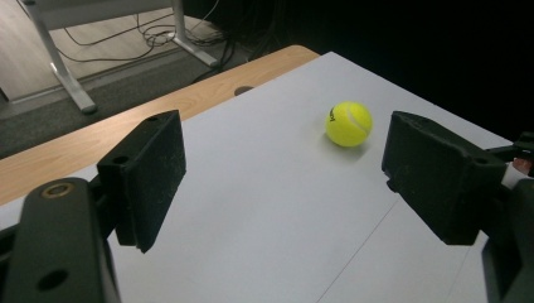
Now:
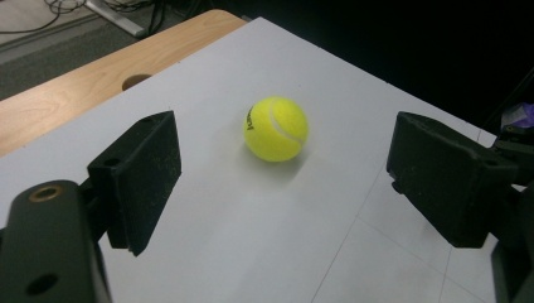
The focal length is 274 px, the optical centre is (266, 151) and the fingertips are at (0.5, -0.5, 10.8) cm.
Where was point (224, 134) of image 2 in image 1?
[309, 127]
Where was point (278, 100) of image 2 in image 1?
[353, 102]
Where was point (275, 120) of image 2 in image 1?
[351, 114]
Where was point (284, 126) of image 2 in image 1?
[356, 119]
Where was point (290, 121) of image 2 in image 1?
[361, 116]
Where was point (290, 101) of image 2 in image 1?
[361, 104]
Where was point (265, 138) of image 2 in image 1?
[343, 126]
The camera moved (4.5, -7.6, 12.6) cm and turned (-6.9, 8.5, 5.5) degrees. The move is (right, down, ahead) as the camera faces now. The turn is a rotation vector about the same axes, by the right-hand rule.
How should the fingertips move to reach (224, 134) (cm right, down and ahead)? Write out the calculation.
Same point in image 1: (309, 127)
Lens distortion: small
With the camera's turn undone = (309, 127) rotated by (6.9, -8.5, -5.5) degrees = (264, 92)
Parallax in y = 92 - 134 = -42 px
Pixels from centre = 92 - 151 = -59 px
Depth = (focal length * move down - pixels from centre * move ahead) / parallax = (274 * (-7.6) - (-59) * 12.6) / (-42) = (-2082.4 - (-743.4)) / (-42) = -1339 / (-42) = 31.9 cm
Right of the camera = (x - centre x) * depth / focal length = (224 - 266) * 31.9 / 274 = -4.9 cm
Down from the camera = (y - centre y) * depth / focal length = (134 - 151) * 31.9 / 274 = -2.0 cm
From the fingertips = (right, down, depth) - fingertips = (-4.9, -2.0, 31.9) - (0.5, -0.5, 10.8) = (-5.4, -1.5, 21.1) cm
Would the fingertips close on that exact spot? no
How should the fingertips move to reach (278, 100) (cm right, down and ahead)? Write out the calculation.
Same point in image 1: (353, 102)
Lens distortion: small
With the camera's turn undone = (353, 102) rotated by (6.9, -8.5, -5.5) degrees = (305, 63)
Parallax in y = 63 - 100 = -37 px
Pixels from centre = 63 - 151 = -88 px
Depth = (focal length * move down - pixels from centre * move ahead) / parallax = (274 * (-7.6) - (-88) * 12.6) / (-37) = (-2082.4 - (-1108.8)) / (-37) = -973.6 / (-37) = 26.3 cm
Right of the camera = (x - centre x) * depth / focal length = (278 - 266) * 26.3 / 274 = 1.2 cm
Down from the camera = (y - centre y) * depth / focal length = (100 - 151) * 26.3 / 274 = -4.9 cm
From the fingertips = (right, down, depth) - fingertips = (1.2, -4.9, 26.3) - (0.5, -0.5, 10.8) = (0.7, -4.4, 15.5) cm
Would the fingertips close on that exact spot? no
